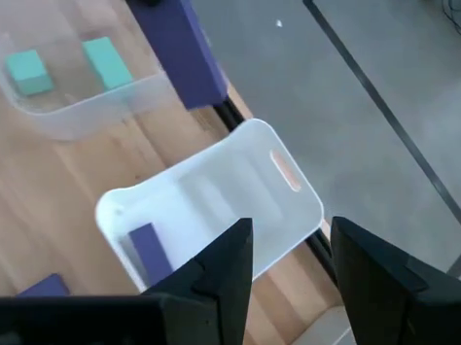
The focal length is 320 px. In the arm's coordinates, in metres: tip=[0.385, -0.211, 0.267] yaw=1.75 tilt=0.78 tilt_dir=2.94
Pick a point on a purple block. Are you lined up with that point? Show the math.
Purple block: at (144, 237)
Going straight down, the gripper lands at: (189, 272)
Error right in the picture ≈ -0.051 m
Error up in the picture ≈ 0.032 m
Picture right, in the arm's axes = (cos(yaw), sin(yaw)) = (cos(1.75), sin(1.75)) = (-0.178, 0.984)
Picture up, in the arm's axes = (-sin(yaw), cos(yaw)) = (-0.984, -0.178)
Move = error right · picture right + error up · picture up = -0.051 · (-0.178, 0.984) + 0.032 · (-0.984, -0.178) = (-0.022, -0.056) m
Goal = tip + move = (0.385, -0.211) + (-0.022, -0.056) = (0.363, -0.267) m
Distance to move = √((-0.022)² + (-0.056)²) = 0.060 m
Lined up (within 0.02 m)? 0.060 ≥ 0.02, so no
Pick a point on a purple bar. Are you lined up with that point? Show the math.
Purple bar: at (167, 20)
Going straight down, the gripper lands at: (189, 272)
Error right in the picture ≈ -0.052 m
Error up in the picture ≈ 0.108 m
Picture right, in the arm's axes = (cos(yaw), sin(yaw)) = (cos(1.75), sin(1.75)) = (-0.178, 0.984)
Picture up, in the arm's axes = (-sin(yaw), cos(yaw)) = (-0.984, -0.178)
Move = error right · picture right + error up · picture up = -0.052 · (-0.178, 0.984) + 0.108 · (-0.984, -0.178) = (-0.097, -0.070) m
Goal = tip + move = (0.385, -0.211) + (-0.097, -0.070) = (0.288, -0.281) m
Distance to move = √((-0.097)² + (-0.070)²) = 0.120 m
Lined up (within 0.02 m)? 0.120 ≥ 0.02, so no
